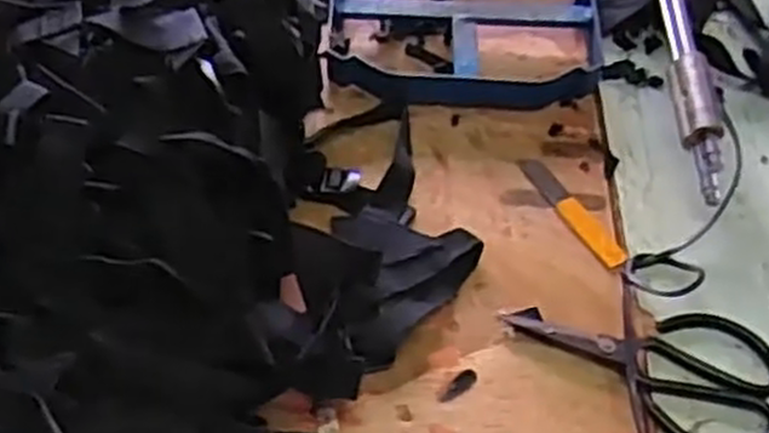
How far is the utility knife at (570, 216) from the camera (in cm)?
67.0
